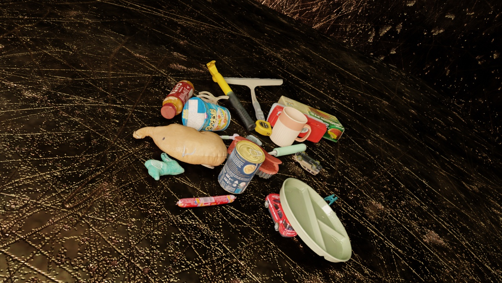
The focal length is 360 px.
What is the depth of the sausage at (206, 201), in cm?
78.9
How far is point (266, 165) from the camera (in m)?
0.926
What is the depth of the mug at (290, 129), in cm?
114.4
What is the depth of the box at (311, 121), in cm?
122.2
